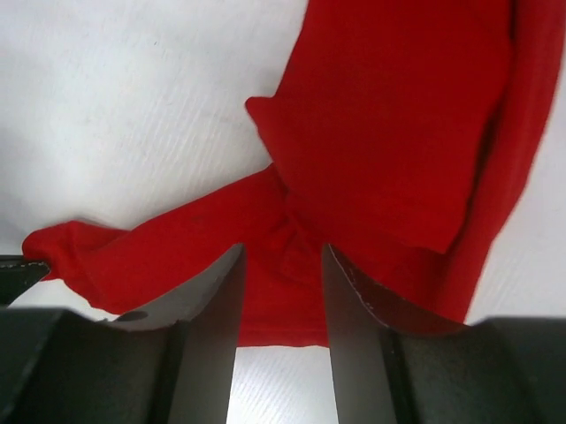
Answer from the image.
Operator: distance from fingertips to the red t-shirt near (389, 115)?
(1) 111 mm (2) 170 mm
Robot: 1
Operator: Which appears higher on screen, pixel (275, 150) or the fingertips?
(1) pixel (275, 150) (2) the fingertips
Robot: 1
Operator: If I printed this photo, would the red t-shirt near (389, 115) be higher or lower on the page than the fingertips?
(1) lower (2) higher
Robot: 2
